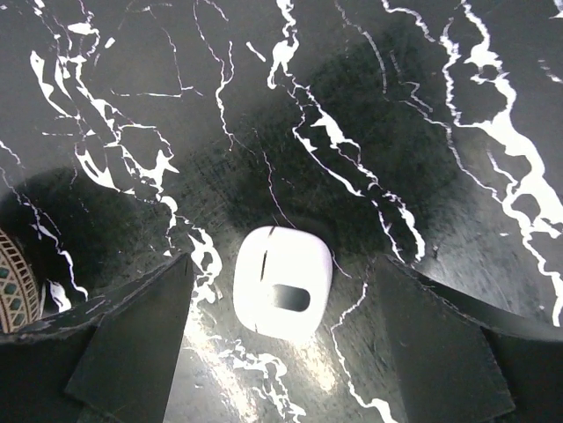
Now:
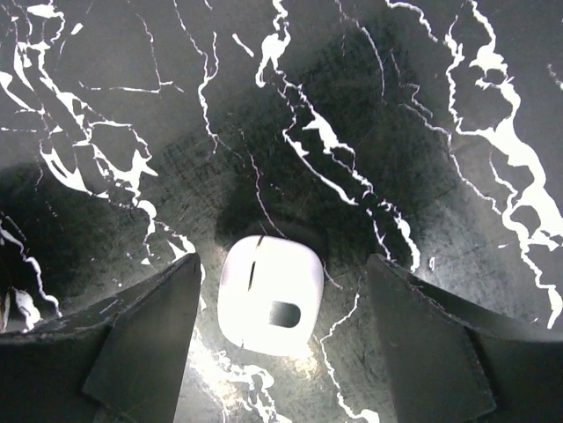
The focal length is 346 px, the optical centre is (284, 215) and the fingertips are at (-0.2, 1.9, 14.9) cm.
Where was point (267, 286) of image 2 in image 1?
[279, 274]
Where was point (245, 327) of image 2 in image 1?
[258, 312]
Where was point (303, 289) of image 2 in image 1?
[313, 277]
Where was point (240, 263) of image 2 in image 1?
[253, 253]
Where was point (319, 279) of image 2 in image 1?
[328, 268]
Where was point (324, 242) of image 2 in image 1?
[332, 233]
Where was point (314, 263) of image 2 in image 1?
[323, 252]
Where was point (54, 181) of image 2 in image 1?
[87, 179]
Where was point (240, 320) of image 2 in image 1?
[253, 306]
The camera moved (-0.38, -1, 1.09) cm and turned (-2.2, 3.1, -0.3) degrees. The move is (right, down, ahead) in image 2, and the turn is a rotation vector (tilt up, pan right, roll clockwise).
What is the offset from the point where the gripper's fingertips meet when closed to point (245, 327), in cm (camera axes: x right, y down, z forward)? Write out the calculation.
Match in image 1: (258, 312)
Lens distortion: small
Corrected for the turn = (258, 312) rotated by (2.2, -3.1, 0.3) degrees = (239, 298)
Parallax in y = 298 - 327 = -29 px
Pixels from centre = 298 - 215 = 83 px
Depth = (focal length · move down - pixels from centre · move ahead) / parallax = (346 · (-1) - 83 · 1.09) / (-29) = (-346 - 90.47) / (-29) = -436.47 / (-29) = 15.1 cm
Right of the camera = (x - centre x) · depth / focal length = (245 - 284) · 15.1 / 346 = -1.7 cm
Down from the camera = (y - centre y) · depth / focal length = (327 - 215) · 15.1 / 346 = 4.9 cm
Offset = (right, down, depth) - fingertips = (-1.7, 4.9, 15.1) - (-0.2, 1.9, 14.9) = (-1.5, 3.0, 0.2) cm
Between the fingers? no
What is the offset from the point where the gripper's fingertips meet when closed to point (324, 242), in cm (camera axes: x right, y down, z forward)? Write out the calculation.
Match in image 1: (332, 233)
Lens distortion: small
Corrected for the turn = (332, 233) rotated by (2.2, -3.1, 0.3) degrees = (313, 220)
Parallax in y = 220 - 242 = -22 px
Pixels from centre = 220 - 215 = 5 px
Depth = (focal length · move down - pixels from centre · move ahead) / parallax = (346 · (-1) - 5 · 1.09) / (-22) = (-346 - 5.45) / (-22) = -351.45 / (-22) = 16.0 cm
Right of the camera = (x - centre x) · depth / focal length = (324 - 284) · 16.0 / 346 = 1.8 cm
Down from the camera = (y - centre y) · depth / focal length = (242 - 215) · 16.0 / 346 = 1.2 cm
Offset = (right, down, depth) - fingertips = (1.8, 1.2, 16.0) - (-0.2, 1.9, 14.9) = (2.0, -0.7, 1.1) cm
Between the fingers? maybe
